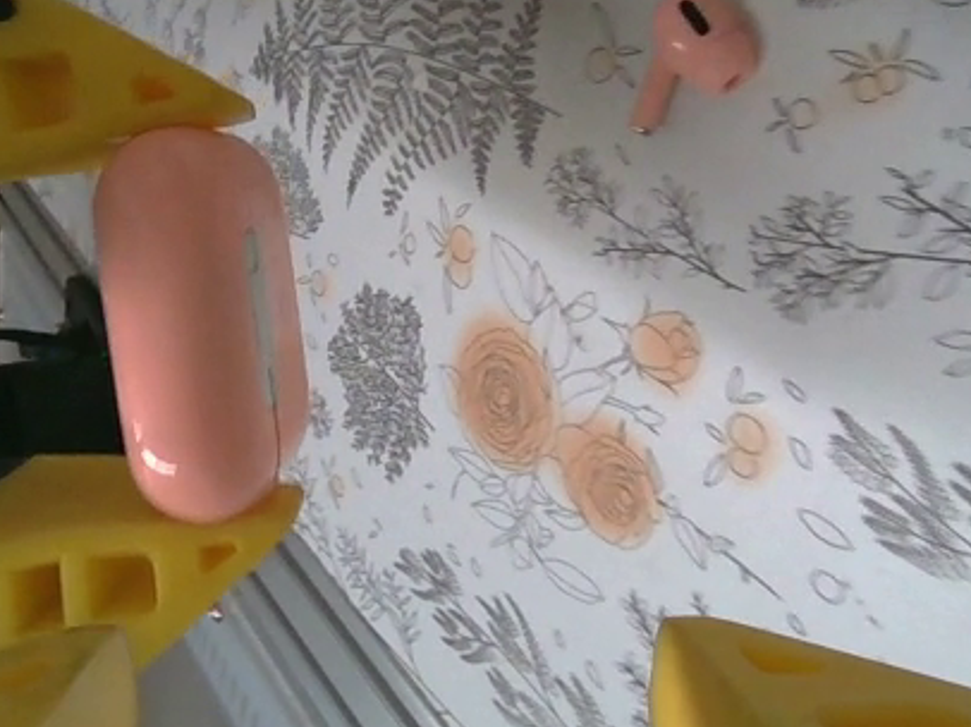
Question: Moving the small pink earbud toward the pink pill-shaped case at pixel 192,230: is that a move to the left or to the right in this view?
Answer: Left

Question: Which vertical direction in the image leads the gripper away from the small pink earbud?
Answer: Down

Question: The gripper should steer clear of the pink pill-shaped case at pixel 192,230. Does that mean moving down or up in the image?
Answer: Down

